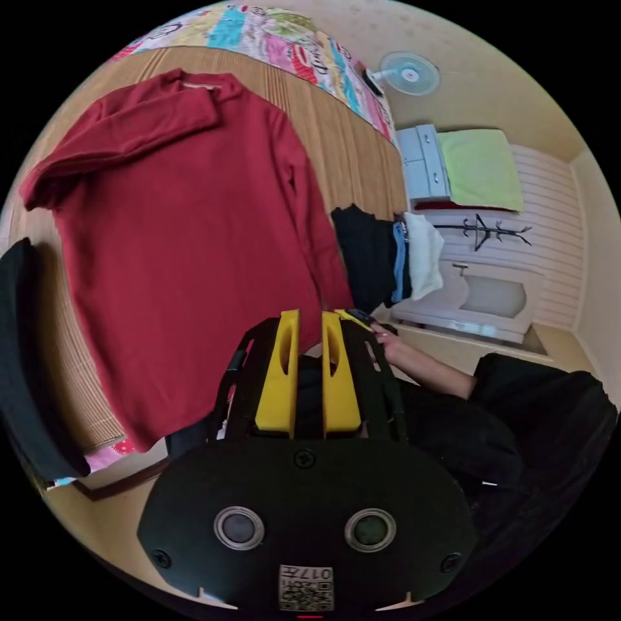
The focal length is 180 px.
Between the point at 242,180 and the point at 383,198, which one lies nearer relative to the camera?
the point at 242,180

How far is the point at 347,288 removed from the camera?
0.554m

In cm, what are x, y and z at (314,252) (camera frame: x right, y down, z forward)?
(0.3, -16.2, 44.5)

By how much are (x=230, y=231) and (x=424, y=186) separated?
87.01 inches

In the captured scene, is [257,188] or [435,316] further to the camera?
[435,316]

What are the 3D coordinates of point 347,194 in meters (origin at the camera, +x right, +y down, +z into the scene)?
(0.109, -0.401, 0.515)

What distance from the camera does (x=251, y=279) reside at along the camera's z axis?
336 mm

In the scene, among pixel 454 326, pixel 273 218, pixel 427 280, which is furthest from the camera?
pixel 454 326

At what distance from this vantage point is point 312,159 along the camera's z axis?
384mm

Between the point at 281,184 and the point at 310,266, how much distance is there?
0.208 metres

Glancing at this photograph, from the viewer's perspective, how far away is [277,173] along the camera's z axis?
32.2cm

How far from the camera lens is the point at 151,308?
21.4 cm

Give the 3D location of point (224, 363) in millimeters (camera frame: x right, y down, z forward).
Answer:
(-168, 87, 314)

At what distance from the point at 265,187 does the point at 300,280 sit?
0.720ft

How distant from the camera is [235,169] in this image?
26.2cm

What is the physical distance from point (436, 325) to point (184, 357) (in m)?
2.987

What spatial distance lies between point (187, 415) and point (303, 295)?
0.354 metres

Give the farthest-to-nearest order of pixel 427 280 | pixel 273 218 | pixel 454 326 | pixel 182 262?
pixel 454 326
pixel 427 280
pixel 273 218
pixel 182 262

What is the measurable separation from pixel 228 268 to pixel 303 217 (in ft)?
0.696

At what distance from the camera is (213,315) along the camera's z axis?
0.956 ft

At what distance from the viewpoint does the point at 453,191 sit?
1382 millimetres

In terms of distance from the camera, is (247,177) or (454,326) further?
(454,326)

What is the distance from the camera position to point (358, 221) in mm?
497
